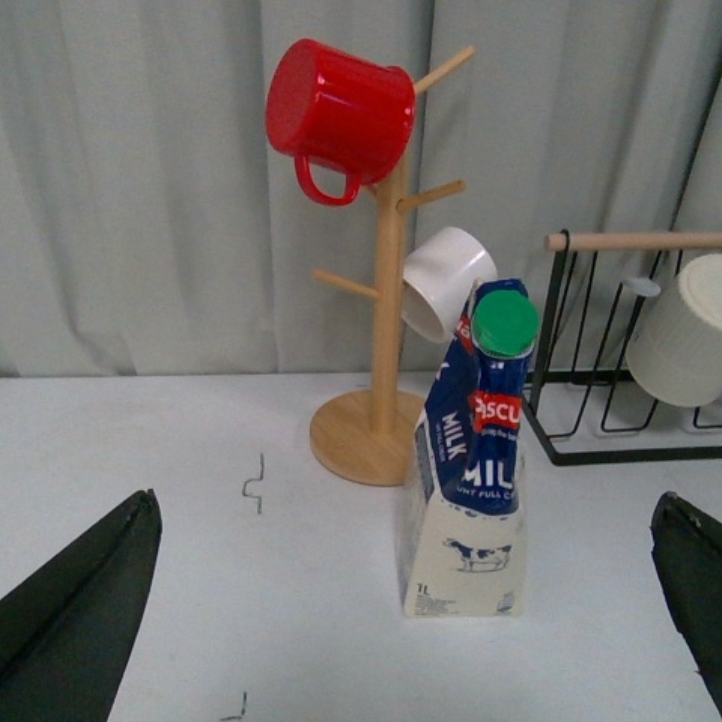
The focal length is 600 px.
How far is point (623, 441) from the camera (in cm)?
52.5
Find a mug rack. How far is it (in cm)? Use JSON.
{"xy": [599, 417], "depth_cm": 55.4}
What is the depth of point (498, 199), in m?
0.504
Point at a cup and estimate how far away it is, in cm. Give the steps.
Location: (337, 109)
Opposite edges: (312, 198), (357, 58)
Apparent size = √((357 - 312)² + (198 - 58)²) = 147 px
True size ≈ 8.3 cm
Depth = focal length · true size / apparent size = 600 · 8.3 / 147 = 33.9 cm
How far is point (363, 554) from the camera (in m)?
0.421
